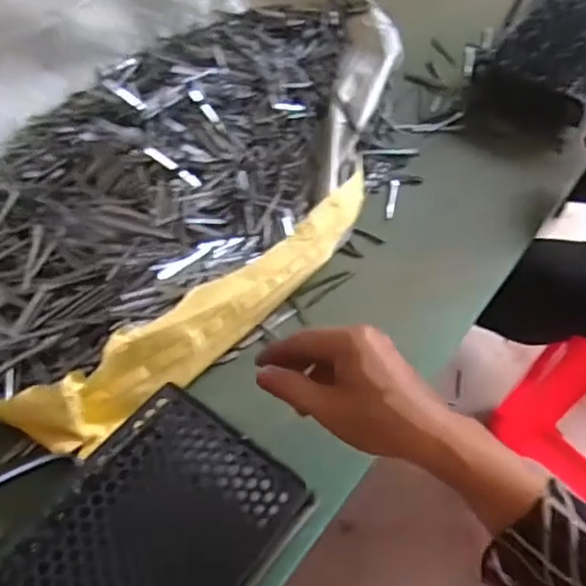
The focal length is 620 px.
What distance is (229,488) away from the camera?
0.45 m

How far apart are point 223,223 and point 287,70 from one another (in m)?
0.27

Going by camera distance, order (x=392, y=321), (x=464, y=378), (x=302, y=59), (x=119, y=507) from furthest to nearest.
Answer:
(x=464, y=378)
(x=302, y=59)
(x=392, y=321)
(x=119, y=507)

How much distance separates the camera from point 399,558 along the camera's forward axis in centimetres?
107.9

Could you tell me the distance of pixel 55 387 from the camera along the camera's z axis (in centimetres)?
48.4

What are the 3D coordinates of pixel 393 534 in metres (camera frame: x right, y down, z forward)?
(0.184, 0.442, 1.090)

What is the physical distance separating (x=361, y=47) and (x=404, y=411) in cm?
64.7

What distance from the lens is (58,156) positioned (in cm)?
67.4

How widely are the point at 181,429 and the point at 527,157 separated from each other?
0.53 meters

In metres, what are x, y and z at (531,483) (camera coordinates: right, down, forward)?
(0.132, 0.105, 0.326)

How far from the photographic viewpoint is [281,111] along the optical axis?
2.568 feet

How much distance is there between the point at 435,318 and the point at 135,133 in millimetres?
376

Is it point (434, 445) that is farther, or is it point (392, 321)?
point (392, 321)

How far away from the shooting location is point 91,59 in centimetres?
80.8

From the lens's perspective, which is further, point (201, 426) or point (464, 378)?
point (464, 378)

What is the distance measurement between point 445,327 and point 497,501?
0.29 m

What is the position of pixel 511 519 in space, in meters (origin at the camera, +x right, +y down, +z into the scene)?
(0.122, 0.126, 0.329)

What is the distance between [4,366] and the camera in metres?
0.54

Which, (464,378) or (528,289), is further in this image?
(464,378)

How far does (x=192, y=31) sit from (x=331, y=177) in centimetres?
36.7

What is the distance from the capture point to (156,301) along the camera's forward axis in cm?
57.6

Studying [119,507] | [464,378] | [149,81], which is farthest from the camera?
[464,378]

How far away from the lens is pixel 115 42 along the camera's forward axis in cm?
81.5
